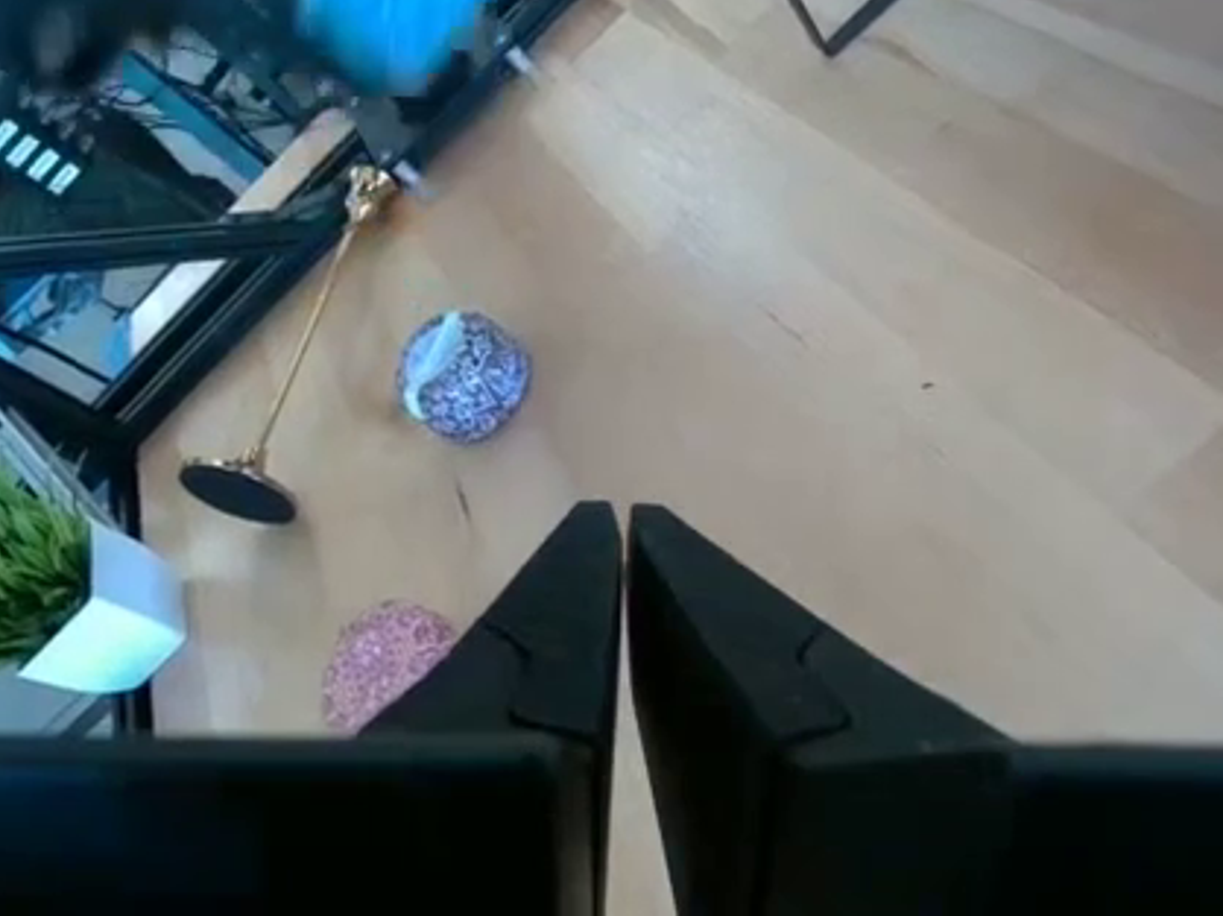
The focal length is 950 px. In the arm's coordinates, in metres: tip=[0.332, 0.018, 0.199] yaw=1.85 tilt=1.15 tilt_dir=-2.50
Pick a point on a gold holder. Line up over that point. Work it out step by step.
Gold holder: at (229, 481)
Spot straight below the gripper: (1098, 861)
Gap right in the image ≈ -0.347 m
Gap up in the image ≈ 0.219 m
Image right, in the arm's axes = (cos(yaw), sin(yaw)) = (cos(1.85), sin(1.85)) = (-0.276, 0.961)
Image up, in the arm's axes = (-sin(yaw), cos(yaw)) = (-0.961, -0.276)
Move = gap right · image right + gap up · image up = -0.347 · (-0.276, 0.961) + 0.219 · (-0.961, -0.276) = (-0.115, -0.394) m
New position = tip + move = (0.332, 0.018) + (-0.115, -0.394) = (0.217, -0.376) m
Distance to move = √((-0.115)² + (-0.394)²) = 0.410 m
Lined up before moving (within 0.02 m)? 0.410 ≥ 0.02, so no
